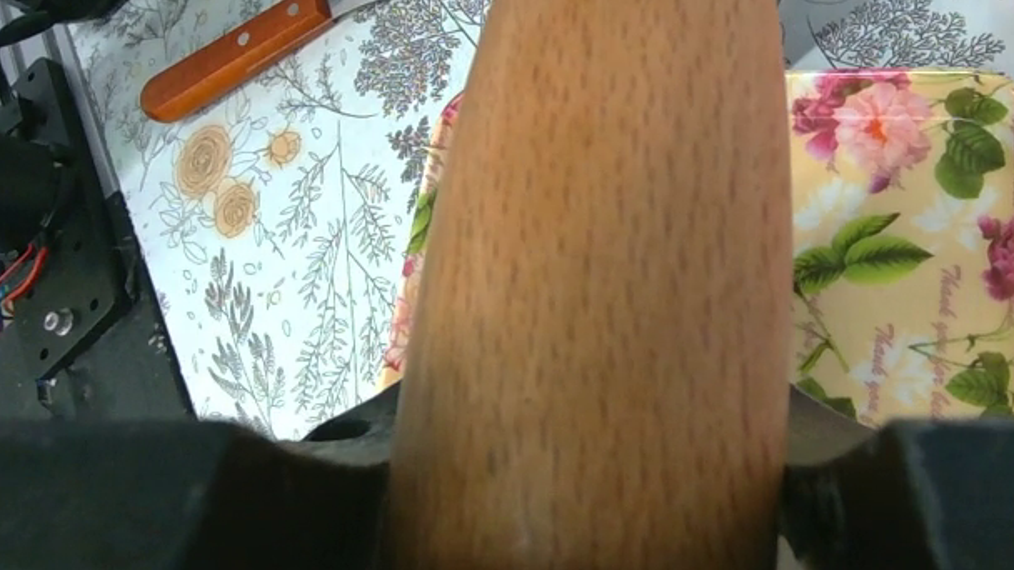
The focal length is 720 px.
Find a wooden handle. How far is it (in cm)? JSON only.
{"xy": [589, 445], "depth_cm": 5.3}
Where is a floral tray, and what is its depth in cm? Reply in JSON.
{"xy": [923, 195], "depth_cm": 22.0}
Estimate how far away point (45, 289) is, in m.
0.38
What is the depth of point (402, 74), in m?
0.33
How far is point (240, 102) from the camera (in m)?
0.37
